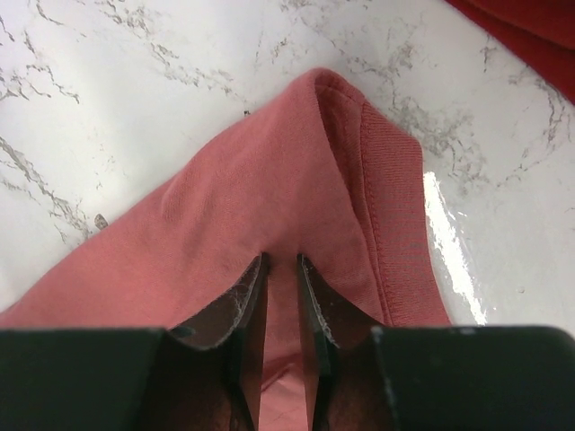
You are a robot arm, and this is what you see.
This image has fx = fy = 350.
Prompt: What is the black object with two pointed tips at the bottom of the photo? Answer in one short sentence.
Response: It is a two-fingered gripper.

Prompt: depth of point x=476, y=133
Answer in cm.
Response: 12.6

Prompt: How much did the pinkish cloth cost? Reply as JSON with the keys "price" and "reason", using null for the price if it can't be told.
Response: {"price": null, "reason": "The photo doesn't show what the cloth cost."}

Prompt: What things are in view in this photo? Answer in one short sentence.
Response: A pinkish-red cloth, part of a darker red item, a speckled white surface and a black two-fingered gripper are in view.

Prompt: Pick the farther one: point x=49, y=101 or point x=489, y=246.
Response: point x=49, y=101

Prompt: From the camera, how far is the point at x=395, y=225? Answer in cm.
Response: 13.8

